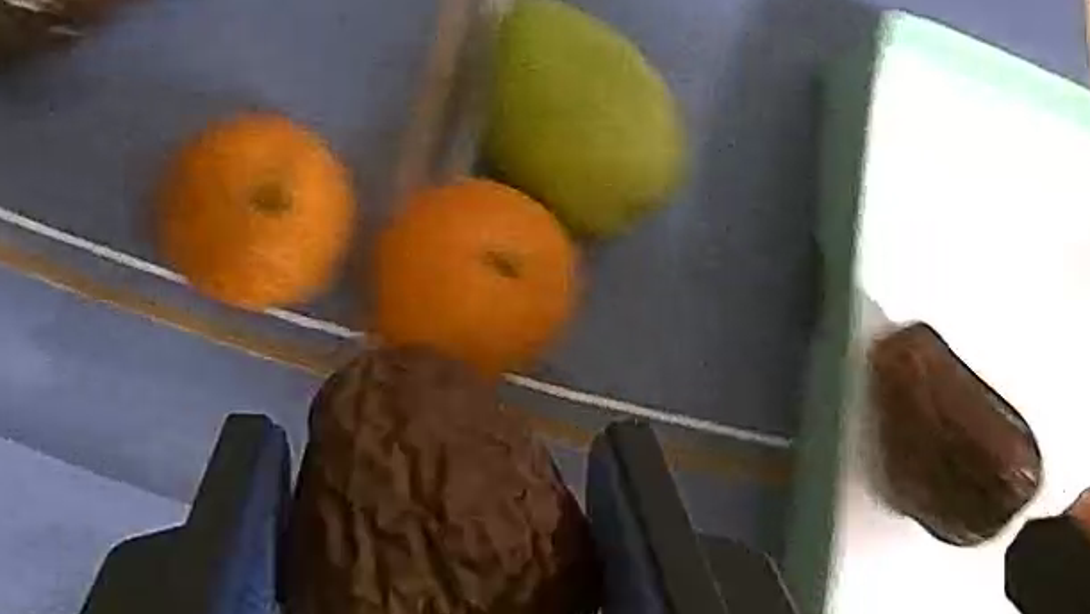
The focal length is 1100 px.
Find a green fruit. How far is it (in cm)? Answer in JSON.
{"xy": [580, 113], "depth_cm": 21.1}
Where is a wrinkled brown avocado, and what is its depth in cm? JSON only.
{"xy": [441, 588], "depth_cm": 9.8}
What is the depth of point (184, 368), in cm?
20.2
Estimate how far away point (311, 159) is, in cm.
19.8
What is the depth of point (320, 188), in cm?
19.7
